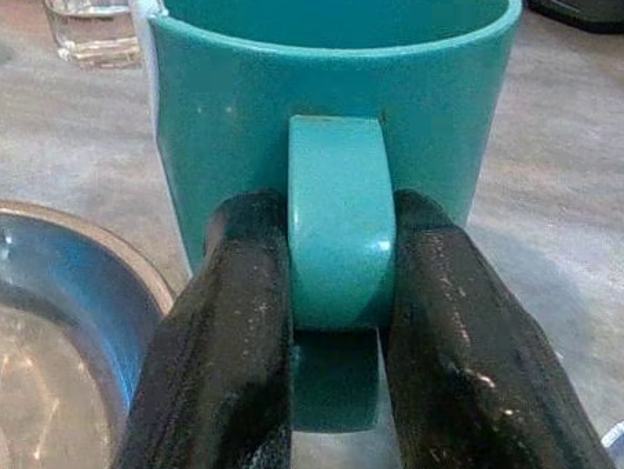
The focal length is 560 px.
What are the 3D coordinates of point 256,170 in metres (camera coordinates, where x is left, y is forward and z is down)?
(0.010, 0.105, -0.012)

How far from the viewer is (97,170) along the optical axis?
0.238 m

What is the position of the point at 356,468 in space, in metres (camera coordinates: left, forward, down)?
(-0.010, 0.129, 0.052)

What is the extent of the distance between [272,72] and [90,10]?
28.2cm

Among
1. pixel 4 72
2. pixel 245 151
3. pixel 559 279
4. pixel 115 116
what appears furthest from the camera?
pixel 4 72

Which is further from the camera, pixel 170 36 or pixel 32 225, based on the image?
pixel 32 225

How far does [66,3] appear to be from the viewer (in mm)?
320

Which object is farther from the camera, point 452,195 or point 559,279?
point 559,279

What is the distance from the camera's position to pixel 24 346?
154mm

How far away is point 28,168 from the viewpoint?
23.8 cm

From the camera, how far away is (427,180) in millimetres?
115

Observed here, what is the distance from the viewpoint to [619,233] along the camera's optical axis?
8.11 inches

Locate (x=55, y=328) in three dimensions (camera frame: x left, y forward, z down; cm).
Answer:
(7.0, 15.6, 2.6)

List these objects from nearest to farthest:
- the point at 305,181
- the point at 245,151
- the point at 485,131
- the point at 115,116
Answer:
the point at 305,181 → the point at 245,151 → the point at 485,131 → the point at 115,116

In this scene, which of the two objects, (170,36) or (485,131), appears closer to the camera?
(170,36)

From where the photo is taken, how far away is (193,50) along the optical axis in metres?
0.095

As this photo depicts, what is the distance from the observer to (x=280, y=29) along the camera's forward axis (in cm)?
16.7

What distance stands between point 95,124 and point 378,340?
230mm

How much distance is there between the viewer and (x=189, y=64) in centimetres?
9.8

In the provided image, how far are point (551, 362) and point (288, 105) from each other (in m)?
0.057

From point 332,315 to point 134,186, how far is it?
0.171 metres

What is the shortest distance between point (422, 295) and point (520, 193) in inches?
6.97

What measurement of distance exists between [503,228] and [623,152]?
96 mm
